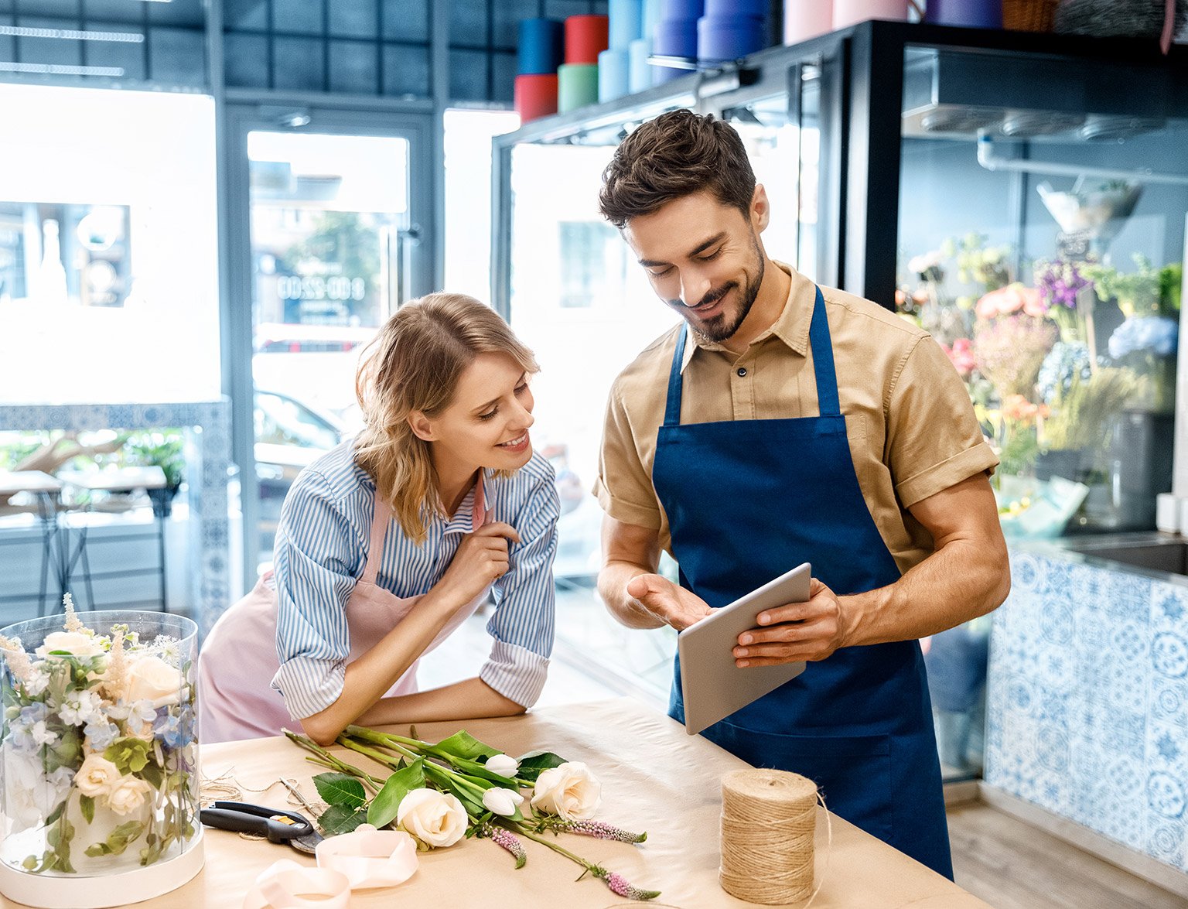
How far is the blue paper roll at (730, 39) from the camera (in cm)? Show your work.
Opposite edges: (697, 39), (764, 40)
Actual size ≈ 19.3 cm
Size in the image = sqrt((764 - 697)^2 + (40 - 39)^2) = 67 px
Focal length ≈ 1180 px
Depth = focal length * actual size / size in the image = 1180 * 19.3 / 67 = 339.9 cm
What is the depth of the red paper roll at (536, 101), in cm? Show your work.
Opposite edges: (526, 74), (526, 122)
Actual size ≈ 20.3 cm
Size in the image = 122 - 74 = 48 px
Depth = focal length * actual size / size in the image = 1180 * 20.3 / 48 = 499.0 cm
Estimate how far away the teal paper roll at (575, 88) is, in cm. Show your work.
Opposite edges: (577, 63), (577, 108)
Actual size ≈ 17.4 cm
Size in the image = 108 - 63 = 45 px
Depth = focal length * actual size / size in the image = 1180 * 17.4 / 45 = 456.3 cm
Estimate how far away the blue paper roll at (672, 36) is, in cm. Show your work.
Opposite edges: (653, 39), (697, 39)
Actual size ≈ 13.2 cm
Size in the image = 697 - 653 = 44 px
Depth = focal length * actual size / size in the image = 1180 * 13.2 / 44 = 354.0 cm
